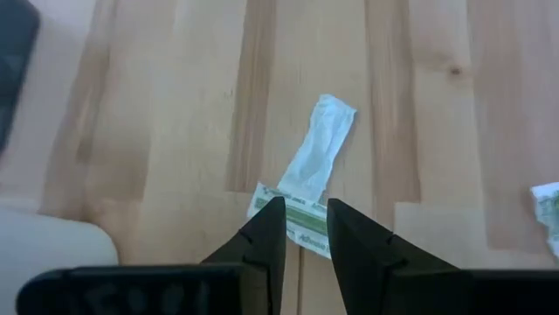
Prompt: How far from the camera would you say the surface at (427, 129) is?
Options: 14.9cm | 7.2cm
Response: 14.9cm

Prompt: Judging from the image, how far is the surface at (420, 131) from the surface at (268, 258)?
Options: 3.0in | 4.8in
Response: 4.8in

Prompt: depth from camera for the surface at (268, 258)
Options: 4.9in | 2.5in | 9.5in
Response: 2.5in

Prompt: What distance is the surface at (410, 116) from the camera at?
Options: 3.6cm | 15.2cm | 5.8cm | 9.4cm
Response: 15.2cm

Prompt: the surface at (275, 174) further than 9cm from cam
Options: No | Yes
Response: Yes

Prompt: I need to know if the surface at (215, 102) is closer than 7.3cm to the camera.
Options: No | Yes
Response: No

